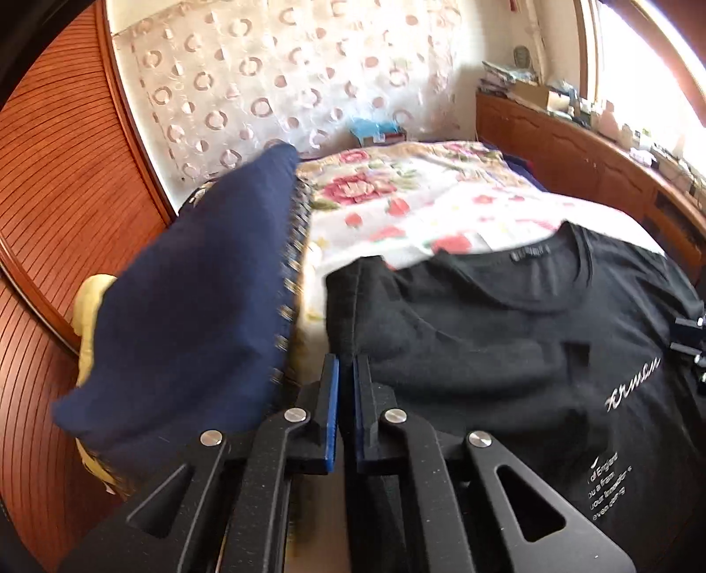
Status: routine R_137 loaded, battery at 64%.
**which one is more distant the surface at (319, 454) or the surface at (471, 152)
Tell me briefly.**
The surface at (471, 152).

**Camera-to-black T-shirt @ (486, 344) range? No need to be exact. Tell me briefly.**
Looks like 7 inches.

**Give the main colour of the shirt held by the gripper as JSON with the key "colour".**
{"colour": "black"}

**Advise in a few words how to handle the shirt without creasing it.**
Lift by the shoulders, keep it smooth

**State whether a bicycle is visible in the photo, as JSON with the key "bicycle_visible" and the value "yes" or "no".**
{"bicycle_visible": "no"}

**Camera-to-surface at (406, 308) range? No need to be exact. Tell me briefly.**
Roughly 7 inches from the viewpoint.

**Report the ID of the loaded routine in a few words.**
R_137

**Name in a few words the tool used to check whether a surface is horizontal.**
A spirit level

